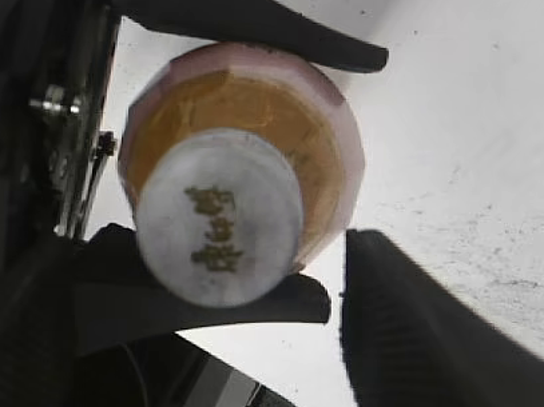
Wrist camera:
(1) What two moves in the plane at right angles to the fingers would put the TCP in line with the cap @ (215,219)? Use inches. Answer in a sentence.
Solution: The lateral and vertical move bringing the gripper in line with the cap @ (215,219) is 0.0 in right and 0.6 in up.
